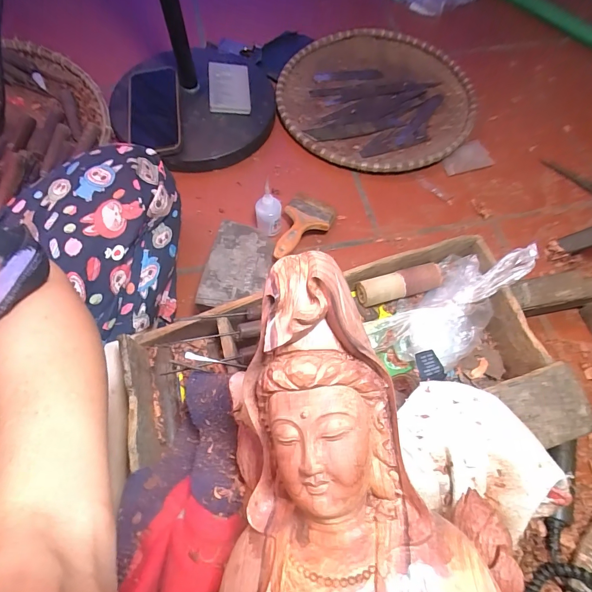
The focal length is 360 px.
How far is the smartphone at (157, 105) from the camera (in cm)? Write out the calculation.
Edges: (157, 68), (162, 154)
True size parallel to the image plane ≈ 13.5 cm
Size in the image = √((162 - 157)² + (154 - 68)²) = 86 px
Depth = focal length × true size / size in the image = 360 × 13.5 / 86 = 56.5 cm
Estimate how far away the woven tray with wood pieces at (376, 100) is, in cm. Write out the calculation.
Edges: (275, 102), (477, 104)
True size parallel to the image plane ≈ 35.8 cm
Size in the image = √((477 - 275)² + (104 - 102)²) = 202 px
Depth = focal length × true size / size in the image = 360 × 35.8 / 202 = 63.8 cm
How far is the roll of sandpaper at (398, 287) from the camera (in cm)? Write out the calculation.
Edges: (356, 296), (442, 272)
True size parallel to the image plane ≈ 9.9 cm
Size in the image = √((442 - 356)² + (296 - 272)²) = 89 px
Depth = focal length × true size / size in the image = 360 × 9.9 / 89 = 40.0 cm
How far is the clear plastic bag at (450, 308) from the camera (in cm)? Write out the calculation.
Edges: (385, 366), (535, 243)
True size parallel to the image plane ≈ 21.0 cm
Size in the image = √((535 - 385)² + (366 - 243)²) = 194 px
Depth = focal length × true size / size in the image = 360 × 21.0 / 194 = 39.0 cm
